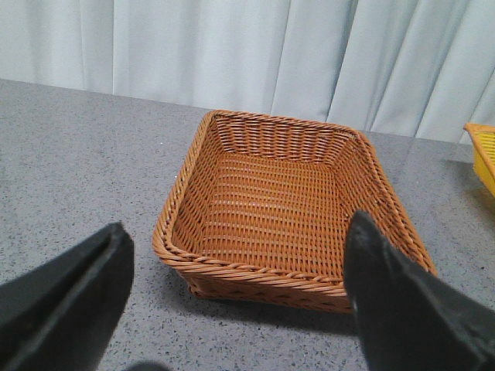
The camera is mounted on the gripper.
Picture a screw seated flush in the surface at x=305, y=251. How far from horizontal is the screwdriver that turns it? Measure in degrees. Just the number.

89

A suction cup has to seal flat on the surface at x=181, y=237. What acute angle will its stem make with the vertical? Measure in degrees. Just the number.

68

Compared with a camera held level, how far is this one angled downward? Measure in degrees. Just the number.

32

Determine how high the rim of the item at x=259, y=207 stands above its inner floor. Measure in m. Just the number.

0.06

